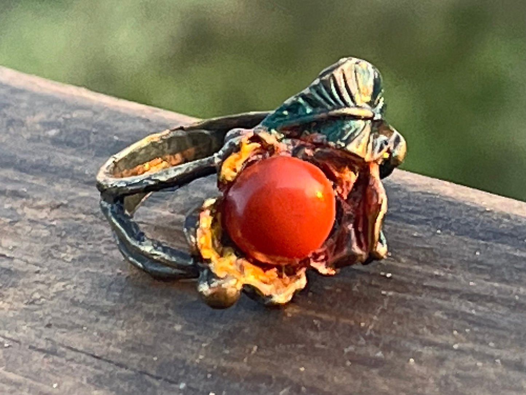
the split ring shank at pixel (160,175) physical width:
0.5in
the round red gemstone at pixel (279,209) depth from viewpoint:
4.3in
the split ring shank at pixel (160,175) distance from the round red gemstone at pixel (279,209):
0.5in
